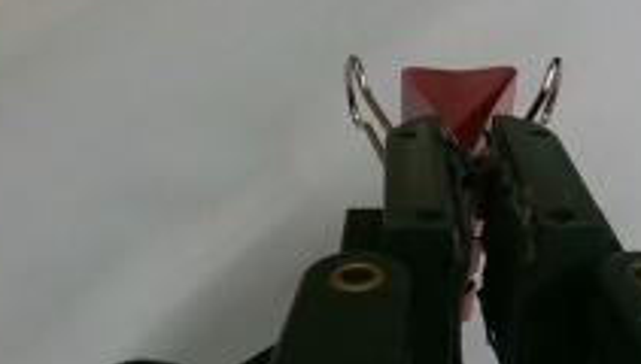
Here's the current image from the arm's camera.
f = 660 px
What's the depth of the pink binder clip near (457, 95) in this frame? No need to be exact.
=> The camera is 101 mm from the pink binder clip near (457, 95).
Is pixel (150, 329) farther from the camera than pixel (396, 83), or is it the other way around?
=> It would be pixel (396, 83).
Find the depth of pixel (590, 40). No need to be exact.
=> Approximately 223 mm.
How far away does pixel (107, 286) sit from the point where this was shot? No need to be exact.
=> About 192 mm.
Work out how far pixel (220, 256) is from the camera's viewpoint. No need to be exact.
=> That's 195 mm.
